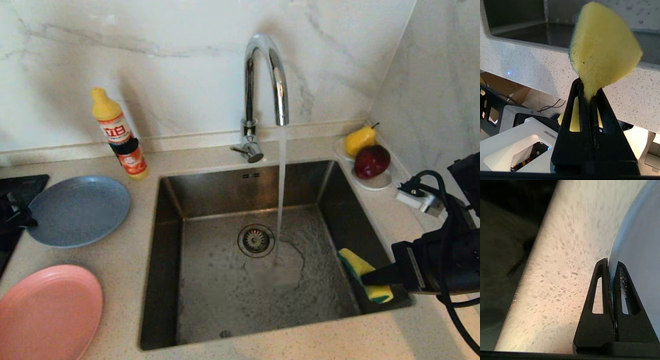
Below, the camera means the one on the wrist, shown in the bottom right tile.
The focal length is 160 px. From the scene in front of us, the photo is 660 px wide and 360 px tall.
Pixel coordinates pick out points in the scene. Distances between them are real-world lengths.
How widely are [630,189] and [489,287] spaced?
0.535 ft

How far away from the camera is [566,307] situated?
18.1cm

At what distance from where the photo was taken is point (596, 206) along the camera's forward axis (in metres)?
0.150

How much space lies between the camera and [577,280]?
0.172 meters

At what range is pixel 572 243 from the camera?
159 mm

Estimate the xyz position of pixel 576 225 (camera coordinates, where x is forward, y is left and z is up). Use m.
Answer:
(0.154, -0.007, 0.042)

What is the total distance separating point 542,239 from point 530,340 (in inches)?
4.49

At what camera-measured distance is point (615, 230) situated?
15.9cm

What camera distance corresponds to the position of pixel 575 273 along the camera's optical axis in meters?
0.169

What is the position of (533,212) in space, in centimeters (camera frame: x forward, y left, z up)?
(15.0, 3.2, 5.1)

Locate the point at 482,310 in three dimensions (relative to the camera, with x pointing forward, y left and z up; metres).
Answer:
(0.171, 0.084, -0.039)

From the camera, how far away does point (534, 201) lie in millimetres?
147

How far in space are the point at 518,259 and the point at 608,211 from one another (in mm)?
97

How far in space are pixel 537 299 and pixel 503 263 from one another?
0.048 metres

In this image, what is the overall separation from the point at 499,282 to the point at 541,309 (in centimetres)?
5.0

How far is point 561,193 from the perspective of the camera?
0.147 metres

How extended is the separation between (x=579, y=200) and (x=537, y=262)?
6.9cm

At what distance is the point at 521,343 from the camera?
19.0cm
